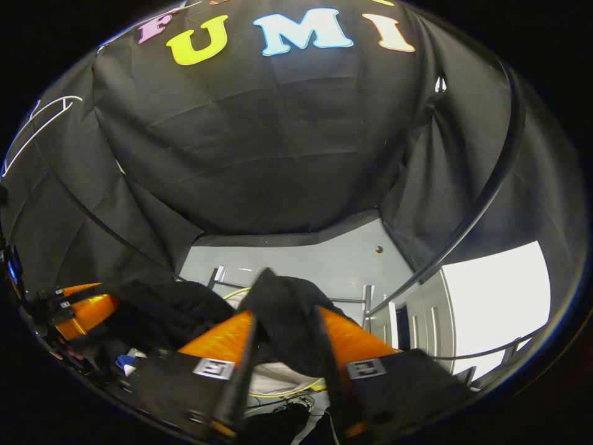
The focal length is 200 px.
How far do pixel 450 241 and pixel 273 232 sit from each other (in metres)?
0.95

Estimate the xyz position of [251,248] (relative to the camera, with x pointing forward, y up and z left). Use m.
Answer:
(1.090, -0.169, 0.254)

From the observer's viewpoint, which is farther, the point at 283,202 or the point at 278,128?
the point at 283,202

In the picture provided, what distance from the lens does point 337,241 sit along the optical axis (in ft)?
3.55

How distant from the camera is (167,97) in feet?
1.59

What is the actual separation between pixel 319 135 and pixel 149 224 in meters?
0.90

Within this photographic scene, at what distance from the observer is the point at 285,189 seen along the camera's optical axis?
0.88 metres

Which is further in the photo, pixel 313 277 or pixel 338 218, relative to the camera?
pixel 338 218

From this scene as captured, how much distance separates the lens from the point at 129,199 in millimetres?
647

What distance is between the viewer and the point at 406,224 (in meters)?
0.93

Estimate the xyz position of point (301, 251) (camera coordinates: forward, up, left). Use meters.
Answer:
(1.058, -0.180, -0.029)

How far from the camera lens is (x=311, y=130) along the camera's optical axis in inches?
26.36

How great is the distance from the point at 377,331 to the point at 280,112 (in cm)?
96.9

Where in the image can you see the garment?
(288, 315)

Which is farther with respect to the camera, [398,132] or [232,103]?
[398,132]

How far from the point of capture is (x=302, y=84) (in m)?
0.53

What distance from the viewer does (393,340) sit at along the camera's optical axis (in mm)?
431

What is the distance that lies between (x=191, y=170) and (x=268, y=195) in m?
0.38
